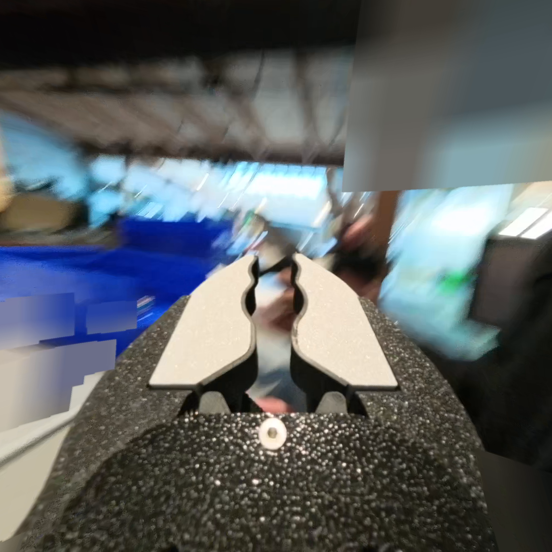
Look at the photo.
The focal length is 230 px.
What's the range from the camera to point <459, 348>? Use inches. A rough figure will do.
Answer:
98 inches
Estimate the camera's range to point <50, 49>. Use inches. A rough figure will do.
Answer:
91 inches
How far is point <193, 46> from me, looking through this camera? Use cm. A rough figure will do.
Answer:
196 centimeters
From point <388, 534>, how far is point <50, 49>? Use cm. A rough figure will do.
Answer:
397 centimeters
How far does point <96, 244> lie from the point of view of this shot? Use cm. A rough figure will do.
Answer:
174 centimeters
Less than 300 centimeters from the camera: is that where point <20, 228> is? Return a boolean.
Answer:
True
